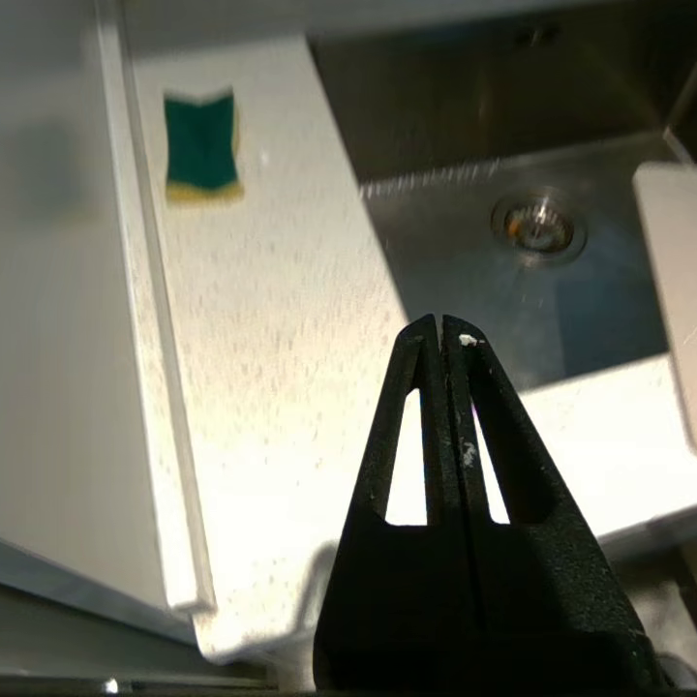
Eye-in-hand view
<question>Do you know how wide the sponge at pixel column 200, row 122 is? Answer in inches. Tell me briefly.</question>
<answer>The sponge at pixel column 200, row 122 is approximately 2.0 in in width.</answer>
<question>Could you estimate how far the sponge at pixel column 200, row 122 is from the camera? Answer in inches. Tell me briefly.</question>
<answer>The sponge at pixel column 200, row 122 appears at a camera distance of 19.1 in.</answer>
